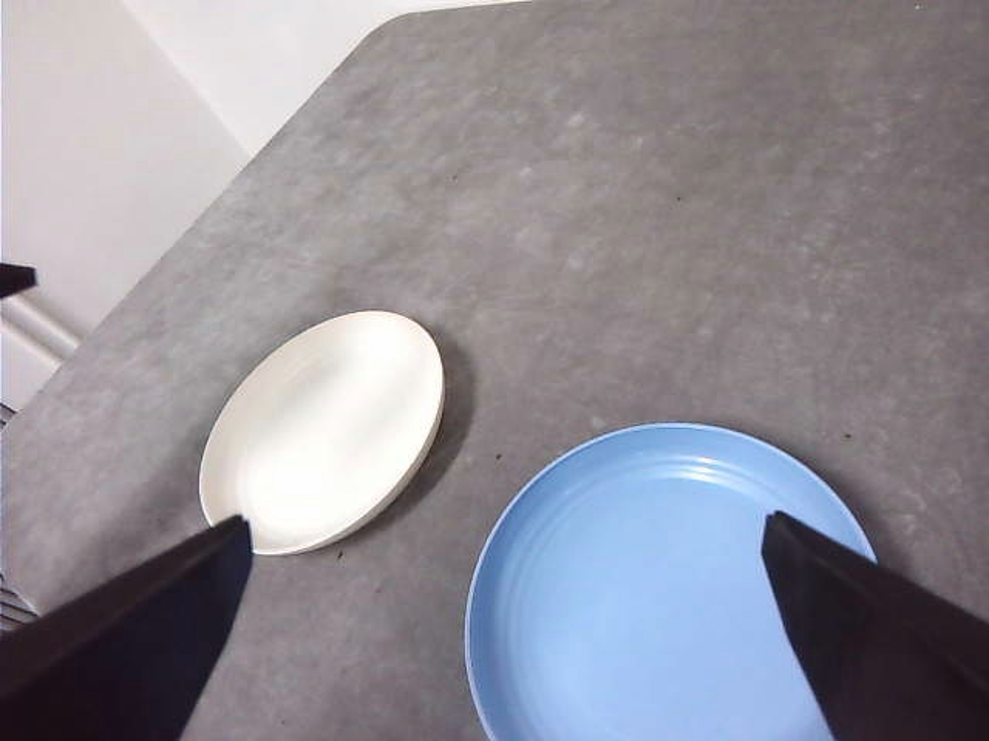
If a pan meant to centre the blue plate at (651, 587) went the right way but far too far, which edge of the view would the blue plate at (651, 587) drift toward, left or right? left
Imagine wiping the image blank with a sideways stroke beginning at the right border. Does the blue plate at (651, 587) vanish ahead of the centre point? yes
